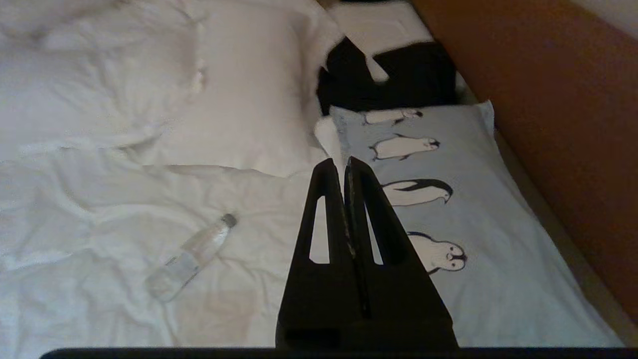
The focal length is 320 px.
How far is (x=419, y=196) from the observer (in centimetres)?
54.1

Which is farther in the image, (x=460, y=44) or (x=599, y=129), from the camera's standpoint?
(x=460, y=44)

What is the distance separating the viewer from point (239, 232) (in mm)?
764

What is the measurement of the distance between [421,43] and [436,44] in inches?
2.08

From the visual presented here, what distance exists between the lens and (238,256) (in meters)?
0.720

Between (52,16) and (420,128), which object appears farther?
(52,16)

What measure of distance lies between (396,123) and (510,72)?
374 mm

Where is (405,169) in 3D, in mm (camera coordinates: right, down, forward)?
(157, -22, 591)

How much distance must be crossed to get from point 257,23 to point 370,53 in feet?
1.385

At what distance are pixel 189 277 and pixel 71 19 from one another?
122.3 cm

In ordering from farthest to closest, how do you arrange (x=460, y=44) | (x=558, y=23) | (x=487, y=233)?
(x=460, y=44)
(x=558, y=23)
(x=487, y=233)

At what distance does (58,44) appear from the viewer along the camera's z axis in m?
1.165

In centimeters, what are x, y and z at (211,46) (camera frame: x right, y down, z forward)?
(-33.5, -41.5, 98.2)

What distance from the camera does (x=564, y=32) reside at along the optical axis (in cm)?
64.4

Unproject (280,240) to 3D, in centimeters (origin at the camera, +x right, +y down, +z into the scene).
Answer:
(-9.3, 13.8, 75.1)

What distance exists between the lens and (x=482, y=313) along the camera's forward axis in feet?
1.514

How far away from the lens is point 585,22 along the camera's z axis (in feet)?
1.956

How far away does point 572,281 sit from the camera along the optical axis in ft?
1.557

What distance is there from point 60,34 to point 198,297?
1197 mm

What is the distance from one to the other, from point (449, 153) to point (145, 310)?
661mm

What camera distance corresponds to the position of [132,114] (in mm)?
928

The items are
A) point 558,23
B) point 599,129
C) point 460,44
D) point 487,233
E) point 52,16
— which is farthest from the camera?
point 52,16
